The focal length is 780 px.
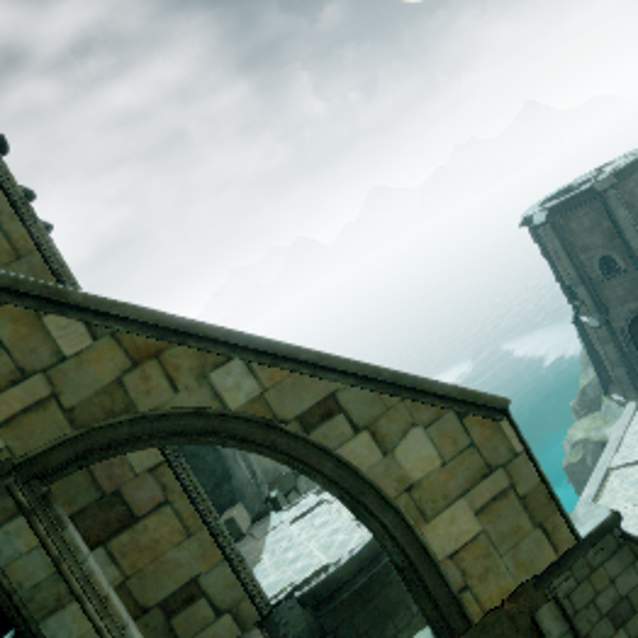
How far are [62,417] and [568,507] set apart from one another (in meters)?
41.5

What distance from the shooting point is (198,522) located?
13.9m

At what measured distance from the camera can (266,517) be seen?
67.1 feet

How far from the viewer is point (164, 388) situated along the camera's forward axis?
32.1ft

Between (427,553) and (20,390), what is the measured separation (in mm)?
5369

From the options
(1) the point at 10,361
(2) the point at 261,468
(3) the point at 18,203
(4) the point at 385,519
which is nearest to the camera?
(1) the point at 10,361

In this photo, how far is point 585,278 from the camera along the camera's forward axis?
34.3m

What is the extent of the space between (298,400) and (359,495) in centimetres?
148

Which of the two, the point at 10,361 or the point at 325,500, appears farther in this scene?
the point at 325,500

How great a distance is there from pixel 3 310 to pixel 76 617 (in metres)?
3.51

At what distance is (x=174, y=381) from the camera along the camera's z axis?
387 inches

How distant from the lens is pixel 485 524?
417 inches

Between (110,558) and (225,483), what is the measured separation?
22.4ft

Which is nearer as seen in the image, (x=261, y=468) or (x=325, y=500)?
(x=325, y=500)

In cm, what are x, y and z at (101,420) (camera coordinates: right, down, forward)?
(-242, 113, 962)

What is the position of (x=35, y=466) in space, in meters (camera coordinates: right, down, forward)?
(-3.08, 1.61, 9.50)

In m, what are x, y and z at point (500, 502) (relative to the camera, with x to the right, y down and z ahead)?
(2.56, 2.50, 10.66)

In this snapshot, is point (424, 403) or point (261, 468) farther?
point (261, 468)

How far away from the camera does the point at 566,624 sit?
1073 cm

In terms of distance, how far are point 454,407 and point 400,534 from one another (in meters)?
1.77

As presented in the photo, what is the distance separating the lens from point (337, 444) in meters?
10.2

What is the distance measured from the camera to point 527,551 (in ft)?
35.1

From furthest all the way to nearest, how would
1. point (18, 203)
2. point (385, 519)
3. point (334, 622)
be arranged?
point (334, 622) > point (18, 203) > point (385, 519)
